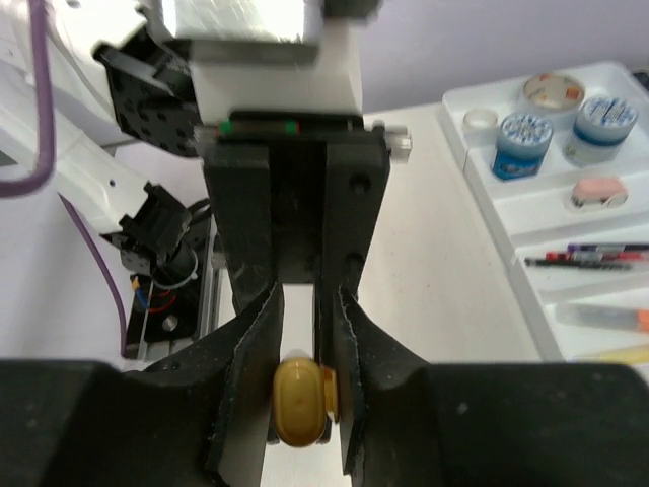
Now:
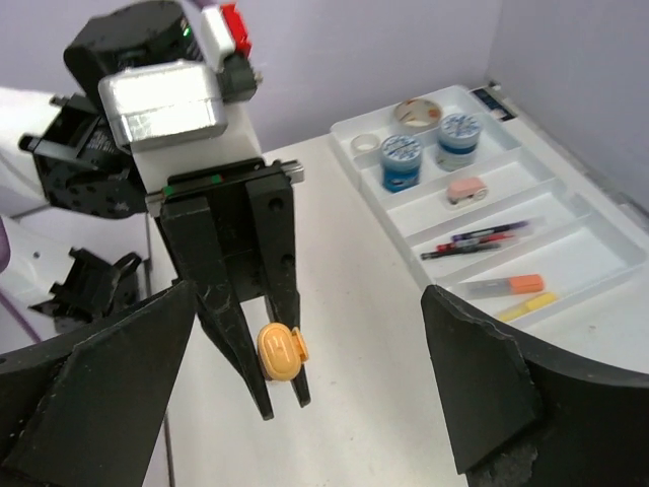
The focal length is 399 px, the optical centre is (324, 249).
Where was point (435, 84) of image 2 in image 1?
[585, 58]
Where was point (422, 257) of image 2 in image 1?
[526, 262]
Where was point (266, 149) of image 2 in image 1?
[366, 108]
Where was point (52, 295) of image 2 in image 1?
[121, 227]
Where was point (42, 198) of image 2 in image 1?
[113, 121]
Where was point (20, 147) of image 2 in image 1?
[94, 56]
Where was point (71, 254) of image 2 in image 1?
[146, 188]
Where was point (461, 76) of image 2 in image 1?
[622, 52]
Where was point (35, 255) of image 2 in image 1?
[111, 183]
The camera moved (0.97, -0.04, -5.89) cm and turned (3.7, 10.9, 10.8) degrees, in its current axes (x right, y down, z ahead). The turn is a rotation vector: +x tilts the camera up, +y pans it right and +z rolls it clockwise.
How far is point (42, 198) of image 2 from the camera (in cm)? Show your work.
In image 1: (113, 121)
Lens distortion: small
Corrected for the turn = (113, 121) rotated by (-3.7, -10.9, -10.8) degrees = (-13, 187)
Parallax in x = -13 - 42 = -55 px
Pixels from centre = -13 - 324 = -337 px
Depth = (focal length * move right - pixels from centre * move ahead) / parallax = (399 * 0.97 - (-337) * (-5.89)) / (-55) = (387.03 - 1984.93) / (-55) = -1597.9 / (-55) = 29.1 cm
